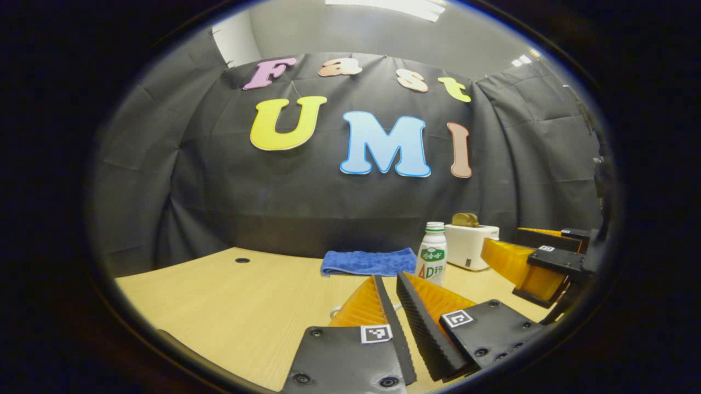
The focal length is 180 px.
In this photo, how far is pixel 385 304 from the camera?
8.8cm

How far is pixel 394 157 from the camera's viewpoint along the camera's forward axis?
2.297ft

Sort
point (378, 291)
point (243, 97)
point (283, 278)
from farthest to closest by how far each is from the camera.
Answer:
point (243, 97) → point (283, 278) → point (378, 291)

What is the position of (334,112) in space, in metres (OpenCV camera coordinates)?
(-0.075, -0.468, 0.730)

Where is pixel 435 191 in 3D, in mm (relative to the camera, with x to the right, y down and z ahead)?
(370, -38, 696)

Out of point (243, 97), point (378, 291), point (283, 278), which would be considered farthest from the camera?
point (243, 97)

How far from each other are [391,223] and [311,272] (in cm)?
38.1

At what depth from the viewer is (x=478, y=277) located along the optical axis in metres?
0.382

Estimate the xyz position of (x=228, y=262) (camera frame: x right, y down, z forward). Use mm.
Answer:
(-439, 260, 468)

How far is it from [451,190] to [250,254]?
94.3 centimetres

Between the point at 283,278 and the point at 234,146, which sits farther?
the point at 234,146

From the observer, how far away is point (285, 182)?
672 millimetres

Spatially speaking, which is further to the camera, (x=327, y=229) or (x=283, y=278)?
(x=327, y=229)

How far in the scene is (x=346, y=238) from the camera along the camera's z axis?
2.255 feet

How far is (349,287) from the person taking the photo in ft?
1.395

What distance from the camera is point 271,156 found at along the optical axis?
0.671m

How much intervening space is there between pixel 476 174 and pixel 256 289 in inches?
40.61

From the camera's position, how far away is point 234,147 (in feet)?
2.091

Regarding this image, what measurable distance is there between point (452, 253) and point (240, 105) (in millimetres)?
1281

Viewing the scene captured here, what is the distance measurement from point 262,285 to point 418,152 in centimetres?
80.0

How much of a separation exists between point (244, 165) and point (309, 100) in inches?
18.78

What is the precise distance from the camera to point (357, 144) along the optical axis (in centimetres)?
70.8
